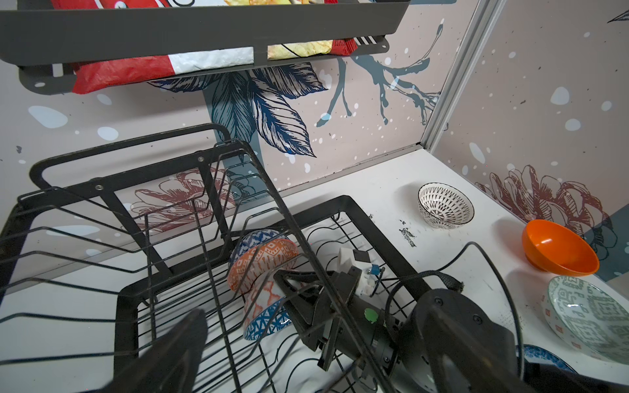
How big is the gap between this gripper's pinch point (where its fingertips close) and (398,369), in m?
0.175

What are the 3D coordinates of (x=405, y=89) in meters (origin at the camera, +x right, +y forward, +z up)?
(0.248, 0.596, 0.258)

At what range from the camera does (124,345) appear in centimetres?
29.4

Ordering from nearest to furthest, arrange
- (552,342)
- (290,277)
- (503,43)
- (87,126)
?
(290,277) → (87,126) → (552,342) → (503,43)

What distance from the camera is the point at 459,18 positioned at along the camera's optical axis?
52.8 centimetres

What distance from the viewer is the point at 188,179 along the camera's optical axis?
45.7cm

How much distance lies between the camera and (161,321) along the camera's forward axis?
342 millimetres

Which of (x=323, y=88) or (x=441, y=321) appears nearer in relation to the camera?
(x=441, y=321)

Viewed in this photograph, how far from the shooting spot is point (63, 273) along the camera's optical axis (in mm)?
411

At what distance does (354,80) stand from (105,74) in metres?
0.446

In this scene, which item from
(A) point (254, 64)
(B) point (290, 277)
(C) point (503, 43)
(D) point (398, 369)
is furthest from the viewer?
(C) point (503, 43)

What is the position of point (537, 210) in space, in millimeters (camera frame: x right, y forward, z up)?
(569, 562, -44)

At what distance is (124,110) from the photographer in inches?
13.45

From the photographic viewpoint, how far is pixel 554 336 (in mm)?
368

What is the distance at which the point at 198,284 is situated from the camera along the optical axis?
37.9 cm

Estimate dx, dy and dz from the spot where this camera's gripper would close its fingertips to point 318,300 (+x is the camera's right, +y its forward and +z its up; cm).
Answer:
(0.6, 13.7, -5.6)

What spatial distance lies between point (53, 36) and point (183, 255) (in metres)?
0.368

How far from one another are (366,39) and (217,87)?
0.841ft

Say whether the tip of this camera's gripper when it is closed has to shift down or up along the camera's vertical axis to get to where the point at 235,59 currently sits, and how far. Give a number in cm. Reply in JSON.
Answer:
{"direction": "up", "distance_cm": 18.0}

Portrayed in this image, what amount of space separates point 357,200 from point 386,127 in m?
0.246

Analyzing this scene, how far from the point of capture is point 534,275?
440mm

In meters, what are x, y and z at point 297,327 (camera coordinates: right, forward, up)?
(-0.018, 0.255, -0.147)

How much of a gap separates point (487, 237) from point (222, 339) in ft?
1.855

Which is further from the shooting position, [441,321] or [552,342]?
[552,342]

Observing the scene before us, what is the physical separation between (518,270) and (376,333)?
0.417 m

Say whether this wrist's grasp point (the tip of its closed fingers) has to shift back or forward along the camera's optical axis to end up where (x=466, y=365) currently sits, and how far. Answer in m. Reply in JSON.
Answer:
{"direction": "back", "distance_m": 0.025}
